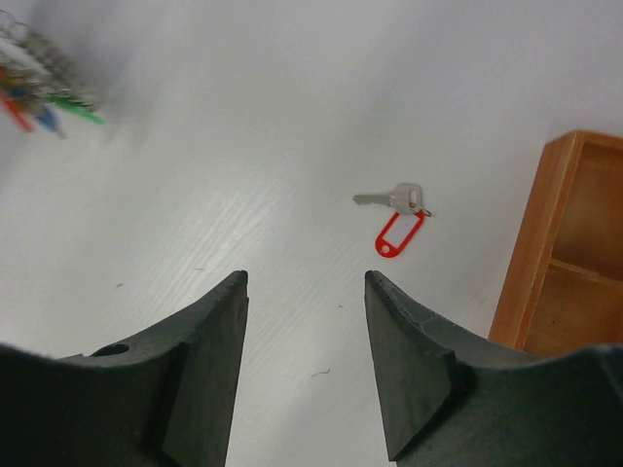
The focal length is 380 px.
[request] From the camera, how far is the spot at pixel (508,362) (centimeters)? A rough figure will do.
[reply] about 6 cm
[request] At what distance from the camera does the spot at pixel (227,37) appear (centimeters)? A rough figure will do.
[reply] about 33 cm
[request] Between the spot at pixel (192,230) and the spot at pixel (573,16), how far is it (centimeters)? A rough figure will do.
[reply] about 35 cm
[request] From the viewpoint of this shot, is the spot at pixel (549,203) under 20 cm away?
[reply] no
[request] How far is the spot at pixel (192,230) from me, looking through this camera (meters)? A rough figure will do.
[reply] about 0.33 m
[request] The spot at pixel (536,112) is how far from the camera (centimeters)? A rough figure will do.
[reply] about 29 cm
